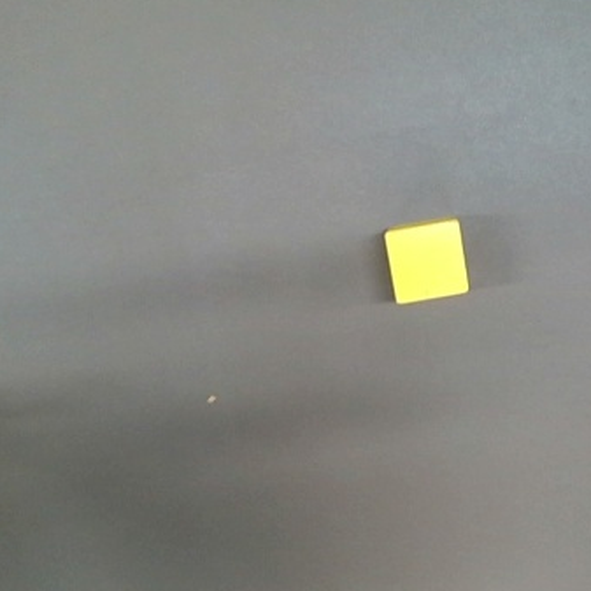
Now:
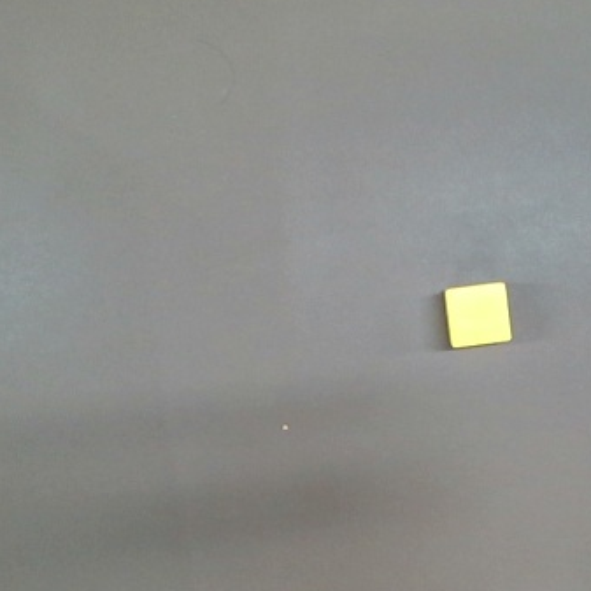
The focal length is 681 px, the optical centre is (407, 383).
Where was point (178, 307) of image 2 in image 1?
[64, 264]
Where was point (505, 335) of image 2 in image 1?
[461, 286]
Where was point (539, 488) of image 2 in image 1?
[510, 455]
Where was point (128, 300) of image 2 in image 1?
[3, 258]
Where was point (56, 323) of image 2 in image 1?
out of view
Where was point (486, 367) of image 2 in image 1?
[443, 319]
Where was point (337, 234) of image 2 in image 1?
[250, 163]
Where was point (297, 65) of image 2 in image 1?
out of view
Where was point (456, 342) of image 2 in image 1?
[402, 298]
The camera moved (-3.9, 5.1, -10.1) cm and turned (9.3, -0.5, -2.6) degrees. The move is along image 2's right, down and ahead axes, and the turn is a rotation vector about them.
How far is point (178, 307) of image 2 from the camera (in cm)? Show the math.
Same point in image 1: (64, 264)
Lens distortion: small
Corrected for the turn = (64, 264) rotated by (-9.3, 0.5, 2.6) degrees = (80, 361)
Disparity in x = 80 − 178 = -98 px
Pixels from centre = 80 − 407 = -327 px
Depth = (focal length × move right − pixels from centre × move ahead) / disparity = (681 × (-3.9) − (-327) × (-10.1)) / (-98) = (-2655.9 − 3302.7) / (-98) = -5958.6 / (-98) = 60.8 cm
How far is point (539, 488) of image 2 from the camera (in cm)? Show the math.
Same point in image 1: (510, 455)
Lens distortion: small
Corrected for the turn = (510, 455) rotated by (-9.3, 0.5, 2.6) degrees = (513, 575)
Disparity in y = 575 − 488 = 87 px
Pixels from centre = 575 − 383 = 192 px
Depth = (focal length × move down − pixels from centre × move ahead) / disparity = (681 × 5.1 − 192 × (-10.1)) / 87 = (3473.1 − (-1939.2)) / 87 = 5412.3 / 87 = 62.2 cm
